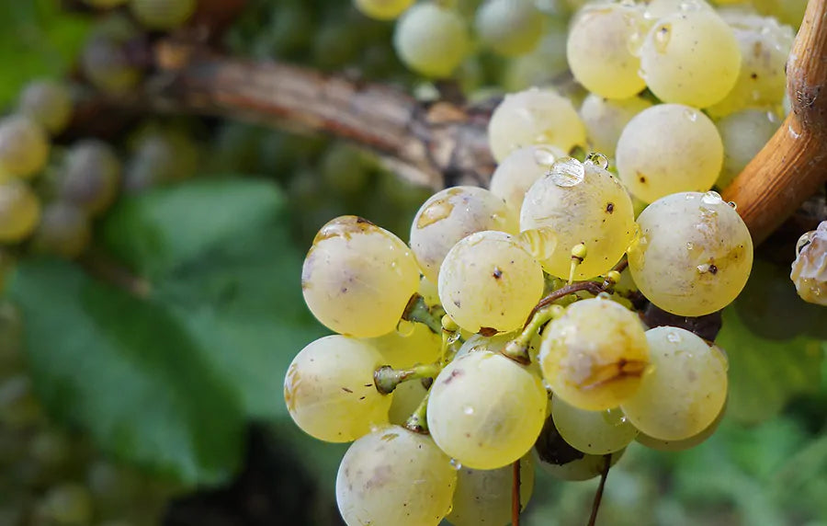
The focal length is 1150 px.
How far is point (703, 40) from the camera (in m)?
0.154
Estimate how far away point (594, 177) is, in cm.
13.5
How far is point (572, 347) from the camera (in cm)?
12.3
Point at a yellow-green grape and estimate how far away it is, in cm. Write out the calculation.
Position in the image: (691, 254)
Endpoints: (678, 314), (703, 194)
Span in pixels = √((703 − 678)² + (314 − 194)²) = 123 px
Real span ≈ 1.4 cm
Distance from the camera = focal length × real span / span in pixels = 1150 × 1.4 / 123 = 13.1 cm
